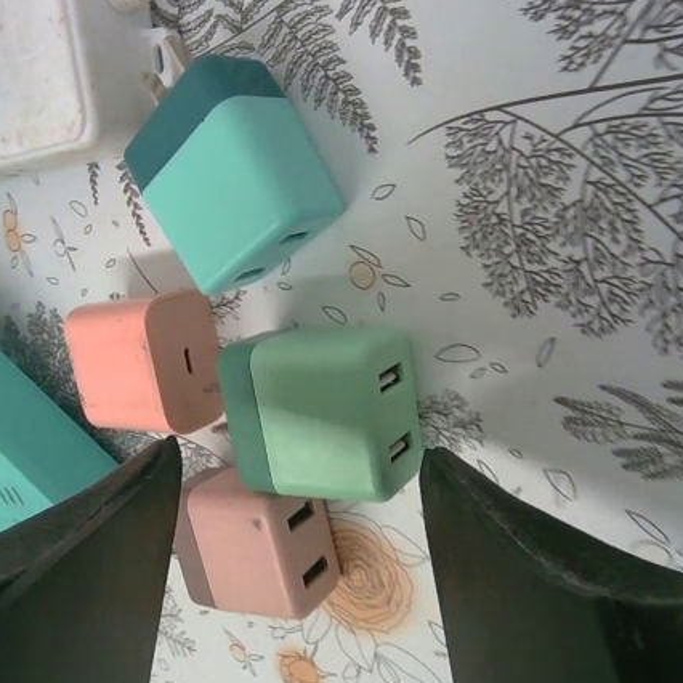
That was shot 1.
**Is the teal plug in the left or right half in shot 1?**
Left.

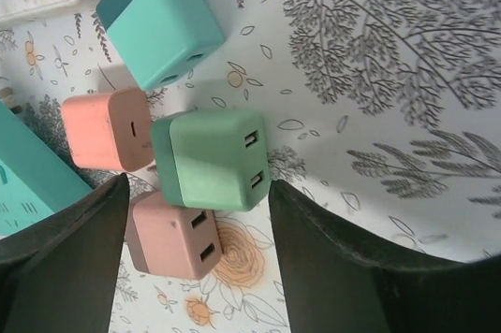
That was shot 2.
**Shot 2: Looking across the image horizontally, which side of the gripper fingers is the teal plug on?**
Left.

